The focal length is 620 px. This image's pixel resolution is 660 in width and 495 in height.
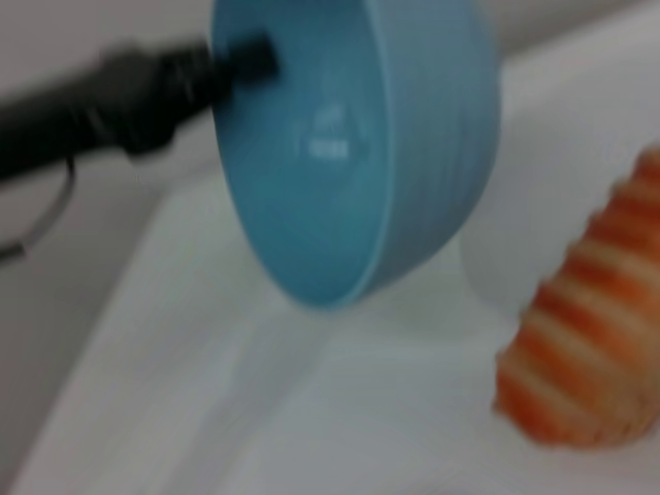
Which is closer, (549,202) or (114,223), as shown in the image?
(549,202)

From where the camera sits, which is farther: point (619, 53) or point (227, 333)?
point (227, 333)

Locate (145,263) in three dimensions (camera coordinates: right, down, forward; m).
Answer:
(-0.214, 0.016, 0.702)

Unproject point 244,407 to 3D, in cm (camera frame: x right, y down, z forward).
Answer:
(-6.3, 10.9, 42.8)

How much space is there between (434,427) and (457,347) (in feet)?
0.144

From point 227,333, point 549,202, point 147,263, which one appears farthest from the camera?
point 147,263

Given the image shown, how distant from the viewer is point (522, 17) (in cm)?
44.2

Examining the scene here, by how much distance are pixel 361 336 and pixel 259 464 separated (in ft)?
0.330

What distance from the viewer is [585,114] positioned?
1.164 feet

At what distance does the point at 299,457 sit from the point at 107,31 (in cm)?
41.6

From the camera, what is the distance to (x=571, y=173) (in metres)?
0.340

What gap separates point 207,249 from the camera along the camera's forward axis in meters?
0.605

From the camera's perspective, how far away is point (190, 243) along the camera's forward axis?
64.4 centimetres

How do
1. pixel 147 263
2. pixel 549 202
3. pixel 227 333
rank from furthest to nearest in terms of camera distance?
1. pixel 147 263
2. pixel 227 333
3. pixel 549 202

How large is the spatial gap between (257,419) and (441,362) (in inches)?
5.68

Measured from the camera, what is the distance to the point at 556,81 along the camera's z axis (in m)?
0.386

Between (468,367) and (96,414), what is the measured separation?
40.9 centimetres

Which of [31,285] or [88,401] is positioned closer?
[88,401]

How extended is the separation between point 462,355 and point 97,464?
36.5cm

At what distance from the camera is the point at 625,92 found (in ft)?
1.125

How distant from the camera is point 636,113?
0.330m

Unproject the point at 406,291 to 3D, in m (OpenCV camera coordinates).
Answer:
(0.042, 0.026, 0.378)

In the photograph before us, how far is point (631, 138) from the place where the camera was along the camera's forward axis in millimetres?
324
